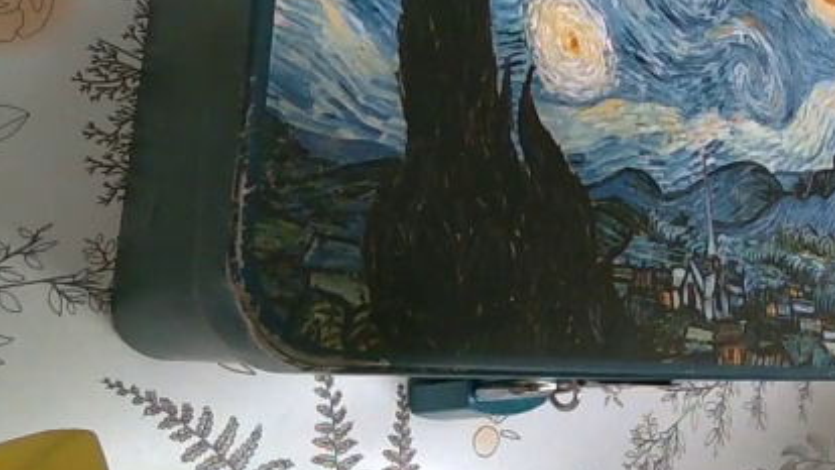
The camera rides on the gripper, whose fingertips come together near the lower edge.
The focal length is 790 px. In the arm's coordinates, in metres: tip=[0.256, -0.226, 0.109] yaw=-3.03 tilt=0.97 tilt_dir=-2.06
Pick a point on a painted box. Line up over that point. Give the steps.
Painted box: pixel (501, 85)
Where the gripper would land: (209, 441)
Offset right in the picture ≈ 0.017 m
Offset up in the picture ≈ 0.060 m
Picture right, in the arm's axes = (cos(yaw), sin(yaw)) = (cos(-3.03), sin(-3.03)) = (-0.994, -0.111)
Picture up, in the arm's axes = (-sin(yaw), cos(yaw)) = (0.111, -0.994)
Move = offset right × picture right + offset up × picture up = 0.017 × (-0.994, -0.111) + 0.060 × (0.111, -0.994) = (-0.010, -0.062) m
New position = tip + move = (0.256, -0.226) + (-0.010, -0.062) = (0.246, -0.288) m
Distance to move = √((-0.010)² + (-0.062)²) = 0.063 m
Lined up before the move (within 0.02 m)? 0.063 ≥ 0.02, so no
